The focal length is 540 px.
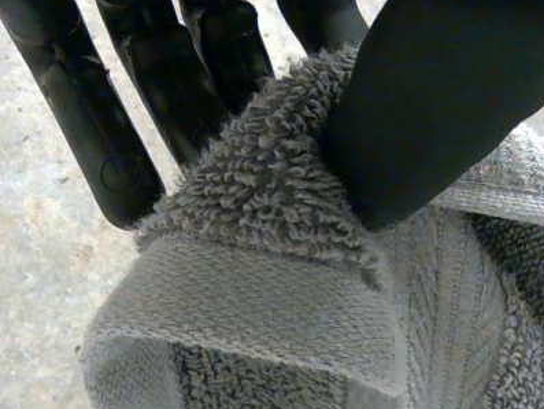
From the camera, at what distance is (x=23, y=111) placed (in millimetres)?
591

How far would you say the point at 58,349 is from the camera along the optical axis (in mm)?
597

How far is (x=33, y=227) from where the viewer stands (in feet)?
1.940

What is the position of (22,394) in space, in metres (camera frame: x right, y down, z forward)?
(-0.268, 0.205, 0.581)

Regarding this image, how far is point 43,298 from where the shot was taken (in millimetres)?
593

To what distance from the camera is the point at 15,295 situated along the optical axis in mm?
583

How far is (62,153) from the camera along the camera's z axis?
0.605 metres

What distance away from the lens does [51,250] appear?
1.965 feet

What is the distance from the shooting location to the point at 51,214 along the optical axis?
599 mm

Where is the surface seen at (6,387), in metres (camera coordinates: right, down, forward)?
(-0.283, 0.195, 0.574)

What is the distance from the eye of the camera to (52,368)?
59.4 cm
